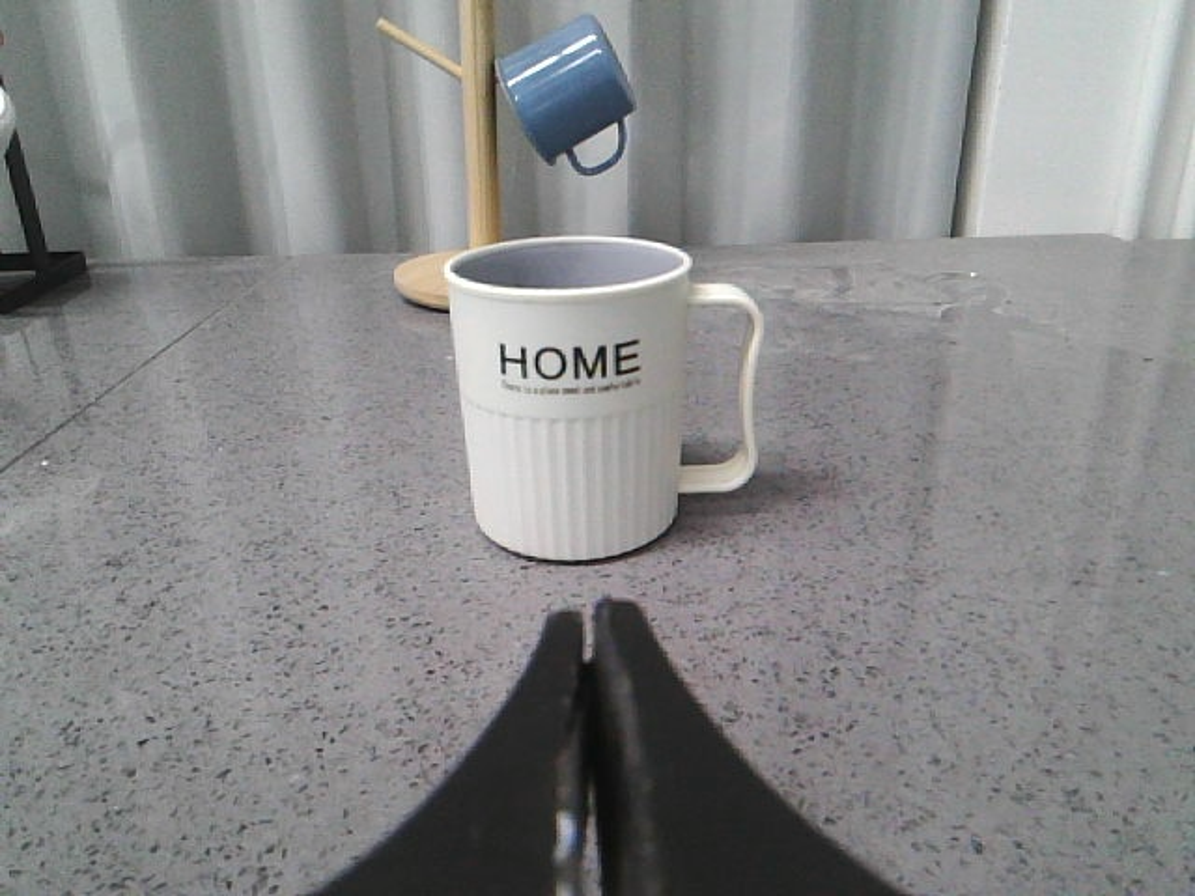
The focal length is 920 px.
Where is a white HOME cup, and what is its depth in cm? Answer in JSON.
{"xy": [570, 396], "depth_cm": 28.7}
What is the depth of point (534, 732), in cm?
8.3
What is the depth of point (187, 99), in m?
0.73
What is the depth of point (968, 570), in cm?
30.4
